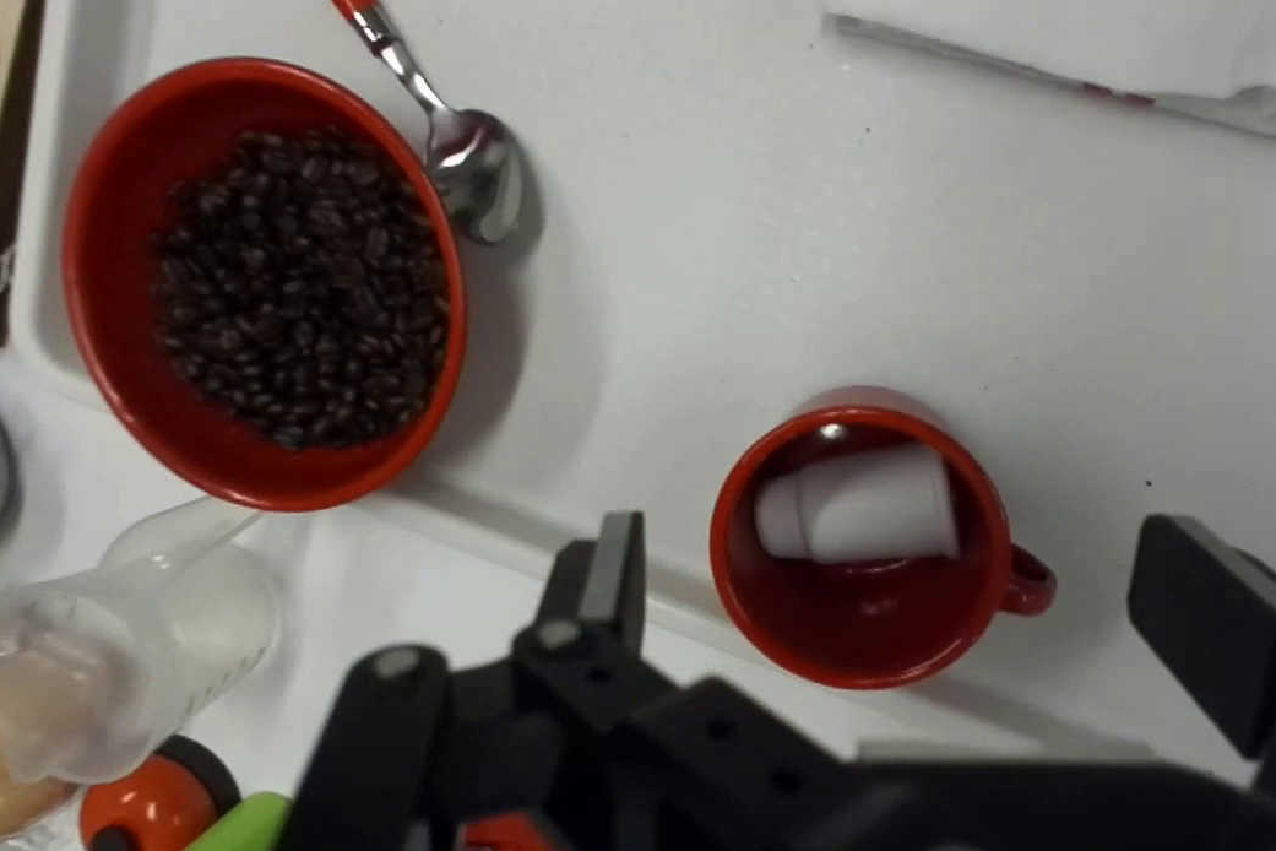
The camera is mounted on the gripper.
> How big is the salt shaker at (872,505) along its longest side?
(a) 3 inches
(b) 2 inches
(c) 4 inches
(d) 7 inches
(a)
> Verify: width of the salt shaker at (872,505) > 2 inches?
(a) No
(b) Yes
(a)
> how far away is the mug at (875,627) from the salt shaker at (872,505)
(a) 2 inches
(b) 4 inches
(a)
